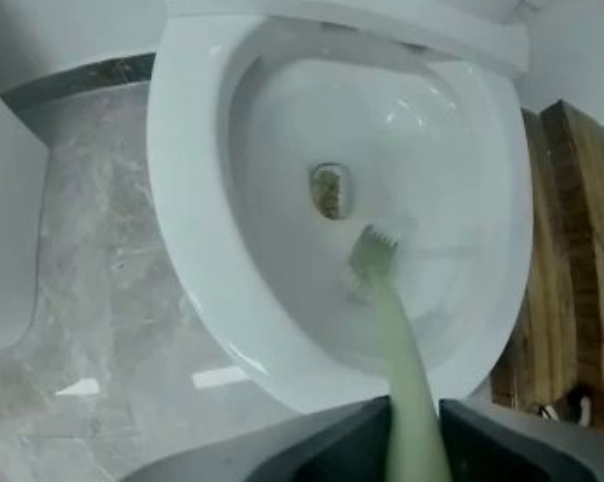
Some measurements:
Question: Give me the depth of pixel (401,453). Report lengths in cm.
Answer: 7.5

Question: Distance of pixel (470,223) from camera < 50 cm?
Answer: Yep.

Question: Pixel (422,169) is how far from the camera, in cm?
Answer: 35.1

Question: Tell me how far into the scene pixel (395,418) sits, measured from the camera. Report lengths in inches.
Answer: 3.3

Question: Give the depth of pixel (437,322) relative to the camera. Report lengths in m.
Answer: 0.245

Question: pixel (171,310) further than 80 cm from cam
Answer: Nope.

